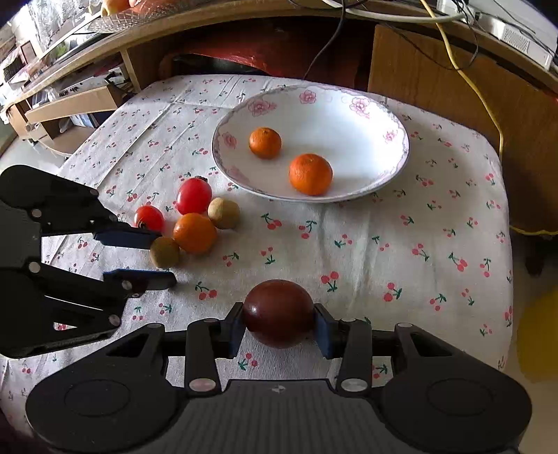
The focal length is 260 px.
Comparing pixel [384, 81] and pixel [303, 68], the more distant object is pixel [303, 68].
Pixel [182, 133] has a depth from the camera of 289 millimetres.
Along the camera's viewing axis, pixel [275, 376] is 152 millimetres out.
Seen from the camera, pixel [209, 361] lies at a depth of 71 millimetres.
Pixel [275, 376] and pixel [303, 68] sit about 414 millimetres from each other.
